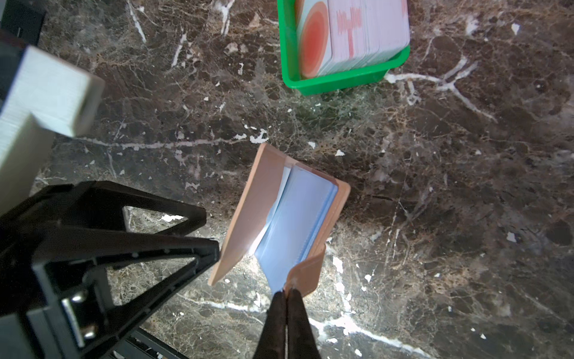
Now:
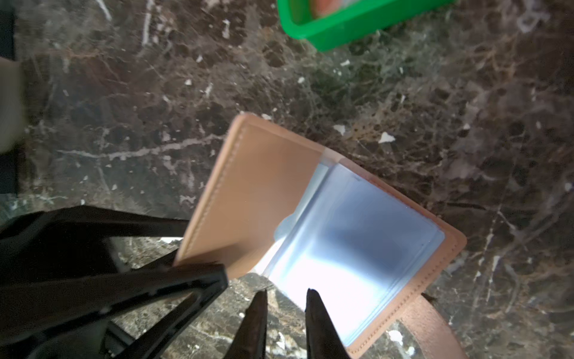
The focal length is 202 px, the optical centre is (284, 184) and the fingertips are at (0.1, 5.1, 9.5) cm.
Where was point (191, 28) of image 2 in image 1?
[214, 62]
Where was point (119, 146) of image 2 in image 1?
[134, 138]
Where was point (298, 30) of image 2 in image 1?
[292, 84]
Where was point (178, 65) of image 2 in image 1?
[200, 85]
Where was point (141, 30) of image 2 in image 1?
[172, 55]
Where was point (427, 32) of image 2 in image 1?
[364, 95]
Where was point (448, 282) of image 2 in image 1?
[372, 247]
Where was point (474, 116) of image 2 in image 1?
[387, 145]
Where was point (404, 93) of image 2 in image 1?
[351, 128]
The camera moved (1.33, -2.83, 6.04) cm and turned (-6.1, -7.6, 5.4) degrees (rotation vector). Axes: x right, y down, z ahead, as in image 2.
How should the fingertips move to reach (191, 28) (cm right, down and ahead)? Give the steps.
In image 1: (214, 62)
Lens distortion: small
Corrected for the turn = (214, 62) rotated by (6.1, 7.6, -5.4) degrees = (227, 43)
Disparity in x = 227 - 191 = 36 px
Pixels from centre = 227 - 284 = -57 px
Depth = (focal length * move right - pixels from centre * move ahead) / disparity = (202 * 1.33 - (-57) * 6.04) / 36 = (268.66 - (-344.28)) / 36 = 612.94 / 36 = 17.0 cm
Right of the camera: about -7.8 cm
Down from the camera: about -12.3 cm
From the fingertips = (right, down, depth) - fingertips = (-7.8, -12.3, 17.0) - (0.1, 5.1, 9.5) = (-7.9, -17.4, 7.5) cm
Between the fingers? no
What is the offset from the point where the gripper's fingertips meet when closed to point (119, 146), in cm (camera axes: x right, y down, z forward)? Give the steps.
In image 1: (134, 138)
Lens distortion: small
Corrected for the turn = (134, 138) rotated by (6.1, 7.6, -5.4) degrees = (165, 132)
Disparity in x = 165 - 119 = 46 px
Pixels from centre = 165 - 284 = -119 px
Depth = (focal length * move right - pixels from centre * move ahead) / disparity = (202 * 1.33 - (-119) * 6.04) / 46 = (268.66 - (-718.76)) / 46 = 987.42 / 46 = 21.5 cm
Right of the camera = (x - centre x) * depth / focal length = (119 - 284) * 21.5 / 202 = -17.6 cm
Down from the camera = (y - centre y) * depth / focal length = (146 - 184) * 21.5 / 202 = -4.0 cm
From the fingertips = (right, down, depth) - fingertips = (-17.6, -4.0, 21.5) - (0.1, 5.1, 9.5) = (-17.7, -9.1, 12.0) cm
Between the fingers? no
